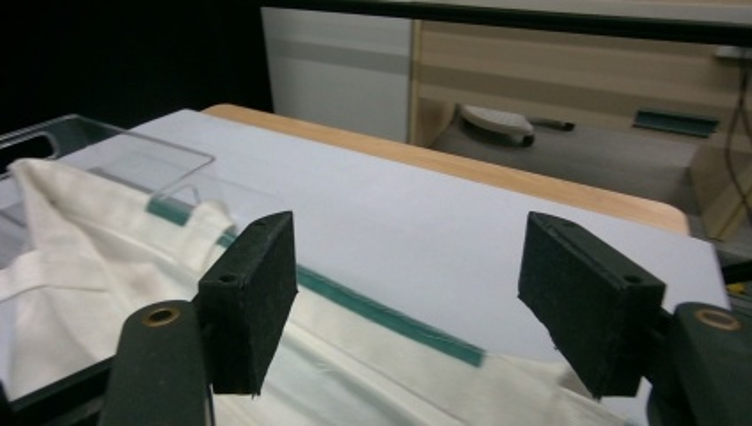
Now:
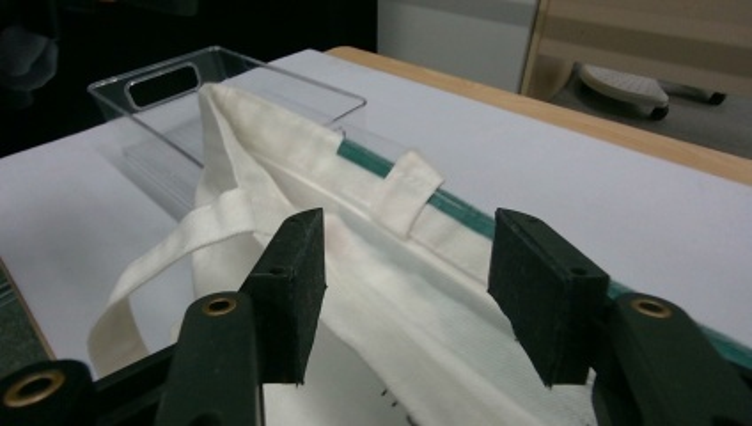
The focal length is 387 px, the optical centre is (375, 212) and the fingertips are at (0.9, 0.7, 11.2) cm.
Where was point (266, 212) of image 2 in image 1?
[65, 268]
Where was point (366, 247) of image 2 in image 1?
[178, 287]
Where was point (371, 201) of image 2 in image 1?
[175, 247]
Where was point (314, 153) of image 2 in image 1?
[128, 212]
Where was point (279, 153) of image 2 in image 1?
[97, 215]
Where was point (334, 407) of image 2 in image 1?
out of view
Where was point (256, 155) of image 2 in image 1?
[76, 219]
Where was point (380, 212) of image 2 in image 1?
[182, 256]
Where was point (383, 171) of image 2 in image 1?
[182, 221]
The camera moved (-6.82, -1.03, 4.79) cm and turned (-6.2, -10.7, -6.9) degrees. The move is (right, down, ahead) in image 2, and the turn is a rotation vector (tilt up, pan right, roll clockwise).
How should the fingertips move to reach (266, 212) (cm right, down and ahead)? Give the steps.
Match in image 1: (65, 268)
Lens distortion: small
Without the rotation = (65, 268) rotated by (6.2, 10.7, 6.9) degrees = (169, 193)
Parallax in x = 169 − 266 = -97 px
Pixels from centre = 169 − 375 = -206 px
Depth = (focal length × move right − pixels from centre × move ahead) / parallax = (387 × (-6.82) − (-206) × 4.79) / (-97) = (-2639.34 − (-986.74)) / (-97) = -1652.6 / (-97) = 17.0 cm
Right of the camera = (x − centre x) × depth / focal length = (266 − 375) × 17.0 / 387 = -4.8 cm
Down from the camera = (y − centre y) × depth / focal length = (212 − 212) × 17.0 / 387 = 0.0 cm
Offset = (right, down, depth) − fingertips = (-4.8, 0.0, 17.0) − (0.9, 0.7, 11.2) = (-5.7, -0.7, 5.8) cm
Between the fingers? no
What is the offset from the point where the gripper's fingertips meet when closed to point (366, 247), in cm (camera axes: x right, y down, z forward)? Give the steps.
Match in image 1: (178, 287)
Lens distortion: small
Without the rotation = (178, 287) rotated by (6.2, 10.7, 6.9) degrees = (259, 222)
Parallax in x = 259 − 366 = -107 px
Pixels from centre = 259 − 375 = -116 px
Depth = (focal length × move right − pixels from centre × move ahead) / parallax = (387 × (-6.82) − (-116) × 4.79) / (-107) = (-2639.34 − (-555.64)) / (-107) = -2083.7 / (-107) = 19.5 cm
Right of the camera = (x − centre x) × depth / focal length = (366 − 375) × 19.5 / 387 = -0.5 cm
Down from the camera = (y − centre y) × depth / focal length = (247 − 212) × 19.5 / 387 = 1.8 cm
Offset = (right, down, depth) − fingertips = (-0.5, 1.8, 19.5) − (0.9, 0.7, 11.2) = (-1.4, 1.1, 8.3) cm
Between the fingers? no
